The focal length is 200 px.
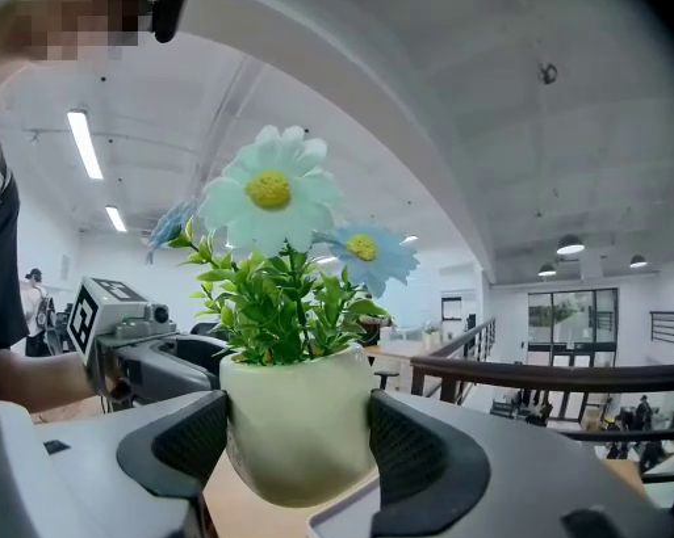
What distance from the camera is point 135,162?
2.06 metres

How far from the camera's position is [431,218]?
5.12 m

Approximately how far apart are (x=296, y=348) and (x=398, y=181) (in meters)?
4.32

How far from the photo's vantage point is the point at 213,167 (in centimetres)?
264.7

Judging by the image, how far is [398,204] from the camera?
4634 millimetres

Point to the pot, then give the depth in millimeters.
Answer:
(298, 416), 65 millimeters

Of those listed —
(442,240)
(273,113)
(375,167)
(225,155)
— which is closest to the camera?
(273,113)

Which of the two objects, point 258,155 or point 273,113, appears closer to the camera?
point 258,155

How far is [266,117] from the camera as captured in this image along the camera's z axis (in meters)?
2.21

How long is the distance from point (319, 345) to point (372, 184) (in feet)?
14.05

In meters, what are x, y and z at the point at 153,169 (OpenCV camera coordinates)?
(-2.974, -1.817, 2.354)

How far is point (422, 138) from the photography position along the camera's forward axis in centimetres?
108.8

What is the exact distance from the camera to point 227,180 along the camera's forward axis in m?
0.07

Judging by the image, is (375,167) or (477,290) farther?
(477,290)

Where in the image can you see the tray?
(351, 534)

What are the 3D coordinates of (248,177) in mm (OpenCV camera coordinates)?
(-34, -38, 73)

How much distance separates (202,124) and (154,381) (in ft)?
9.76

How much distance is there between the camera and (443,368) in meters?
0.74

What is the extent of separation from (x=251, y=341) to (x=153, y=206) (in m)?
5.23
